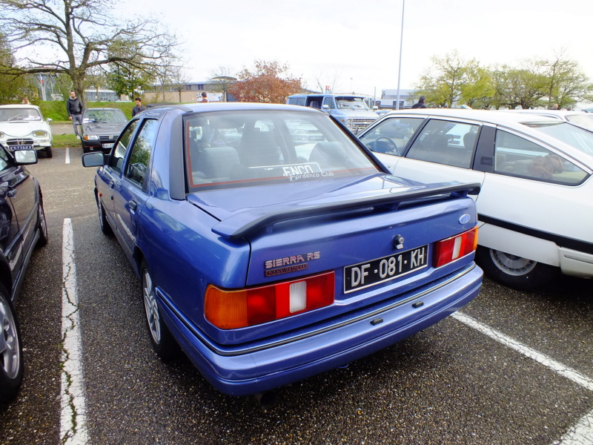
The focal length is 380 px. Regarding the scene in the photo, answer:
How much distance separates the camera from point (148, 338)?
108 inches

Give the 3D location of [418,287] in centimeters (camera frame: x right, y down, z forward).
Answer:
(68, 36, 212)

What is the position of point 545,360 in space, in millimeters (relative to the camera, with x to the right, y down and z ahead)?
(1638, 906, 2506)

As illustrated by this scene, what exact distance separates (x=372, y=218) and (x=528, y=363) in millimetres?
1615

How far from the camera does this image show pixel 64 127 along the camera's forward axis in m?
26.8

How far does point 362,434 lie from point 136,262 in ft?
5.91

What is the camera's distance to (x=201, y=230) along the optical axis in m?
1.72

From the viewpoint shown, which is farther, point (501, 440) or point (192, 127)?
point (192, 127)

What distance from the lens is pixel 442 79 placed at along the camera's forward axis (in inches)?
1711

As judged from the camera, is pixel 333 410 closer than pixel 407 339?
Yes

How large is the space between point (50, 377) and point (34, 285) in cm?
159

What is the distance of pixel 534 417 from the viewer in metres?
2.03

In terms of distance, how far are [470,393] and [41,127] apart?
46.8 feet

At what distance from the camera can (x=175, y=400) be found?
2.14 meters

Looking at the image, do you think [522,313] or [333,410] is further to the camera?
[522,313]

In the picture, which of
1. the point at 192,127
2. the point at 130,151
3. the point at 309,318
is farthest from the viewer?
the point at 130,151

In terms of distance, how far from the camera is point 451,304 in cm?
217

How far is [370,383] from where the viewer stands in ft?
7.48

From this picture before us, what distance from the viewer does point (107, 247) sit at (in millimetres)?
4512

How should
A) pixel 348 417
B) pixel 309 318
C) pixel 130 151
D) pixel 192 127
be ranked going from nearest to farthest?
pixel 309 318
pixel 348 417
pixel 192 127
pixel 130 151

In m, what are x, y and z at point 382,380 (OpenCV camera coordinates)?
(0.52, 0.96, 2.31)

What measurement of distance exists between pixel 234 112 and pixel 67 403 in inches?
79.9

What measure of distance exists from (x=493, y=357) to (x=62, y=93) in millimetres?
41145
